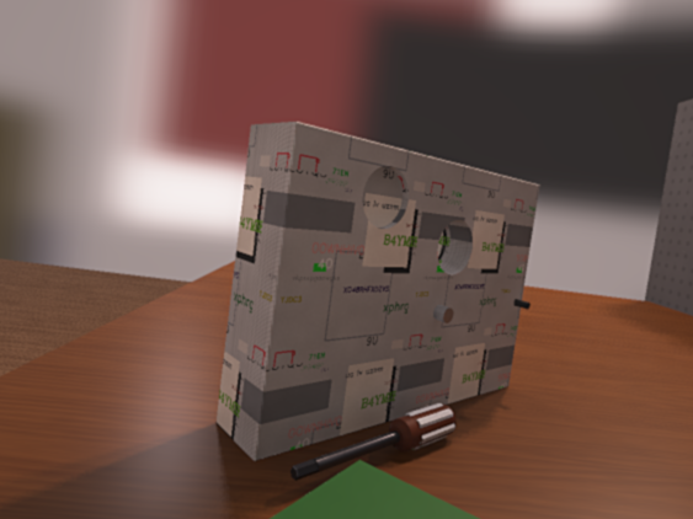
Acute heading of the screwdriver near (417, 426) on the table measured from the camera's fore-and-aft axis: 48°
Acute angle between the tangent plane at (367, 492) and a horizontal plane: 0°
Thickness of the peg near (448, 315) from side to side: 0.3 inches
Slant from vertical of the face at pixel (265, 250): 0°
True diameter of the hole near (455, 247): 1.3 inches
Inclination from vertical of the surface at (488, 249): 0°
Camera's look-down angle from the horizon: 7°
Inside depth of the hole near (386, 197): 0.2 inches
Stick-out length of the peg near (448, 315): 0.3 inches
